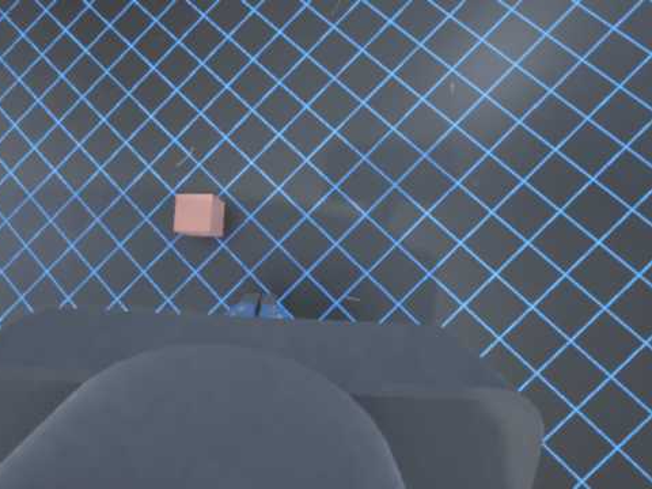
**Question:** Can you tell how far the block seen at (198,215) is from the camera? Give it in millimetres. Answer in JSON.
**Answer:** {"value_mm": 165}

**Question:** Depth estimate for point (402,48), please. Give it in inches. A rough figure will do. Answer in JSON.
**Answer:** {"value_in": 8}

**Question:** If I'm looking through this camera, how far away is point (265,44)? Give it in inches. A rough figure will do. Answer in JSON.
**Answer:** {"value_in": 8}

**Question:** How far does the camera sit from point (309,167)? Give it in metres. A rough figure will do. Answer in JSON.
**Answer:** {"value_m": 0.19}

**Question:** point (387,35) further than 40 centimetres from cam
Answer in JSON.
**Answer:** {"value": false}

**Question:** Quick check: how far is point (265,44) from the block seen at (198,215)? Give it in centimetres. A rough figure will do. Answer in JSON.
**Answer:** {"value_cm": 12}

